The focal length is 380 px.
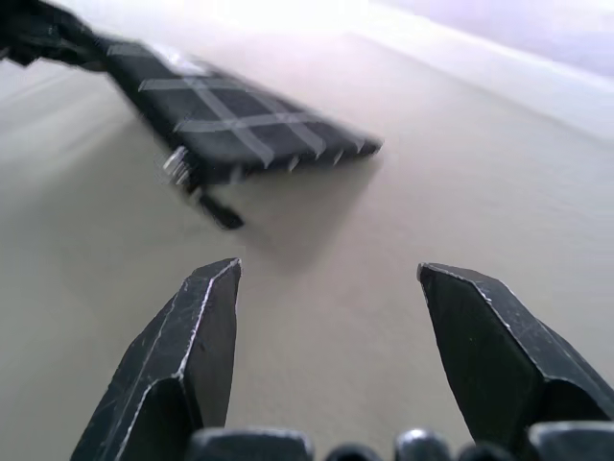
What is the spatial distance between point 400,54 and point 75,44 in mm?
224

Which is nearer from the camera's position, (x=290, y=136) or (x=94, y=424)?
(x=94, y=424)

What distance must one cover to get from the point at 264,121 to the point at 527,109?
0.15 meters

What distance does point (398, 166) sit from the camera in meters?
0.21

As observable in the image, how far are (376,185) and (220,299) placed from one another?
146mm

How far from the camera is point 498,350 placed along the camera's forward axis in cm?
6.5

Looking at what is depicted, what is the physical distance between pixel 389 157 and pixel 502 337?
0.16 metres

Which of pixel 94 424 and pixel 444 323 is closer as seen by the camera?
pixel 94 424

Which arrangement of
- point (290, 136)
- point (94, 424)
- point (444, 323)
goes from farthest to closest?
1. point (290, 136)
2. point (444, 323)
3. point (94, 424)

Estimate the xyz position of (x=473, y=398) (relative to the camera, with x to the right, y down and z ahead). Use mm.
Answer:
(33, 33, 73)

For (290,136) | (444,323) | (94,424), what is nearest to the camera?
(94,424)

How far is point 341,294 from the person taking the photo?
6.73 inches

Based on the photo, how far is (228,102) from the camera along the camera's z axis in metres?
0.19

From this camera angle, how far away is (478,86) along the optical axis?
22.8cm

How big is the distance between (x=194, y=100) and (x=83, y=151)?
16.6cm

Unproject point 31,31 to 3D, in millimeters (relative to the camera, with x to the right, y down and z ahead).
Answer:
(-186, -136, 250)

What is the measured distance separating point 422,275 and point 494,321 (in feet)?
0.11

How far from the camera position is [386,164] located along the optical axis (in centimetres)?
21.2

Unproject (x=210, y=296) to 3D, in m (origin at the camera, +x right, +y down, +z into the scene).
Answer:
(-0.018, 0.012, 0.072)

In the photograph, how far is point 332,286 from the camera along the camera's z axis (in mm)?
176

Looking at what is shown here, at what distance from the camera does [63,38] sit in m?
0.25

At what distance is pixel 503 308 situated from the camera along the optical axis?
68 millimetres

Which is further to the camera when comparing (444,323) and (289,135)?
(289,135)
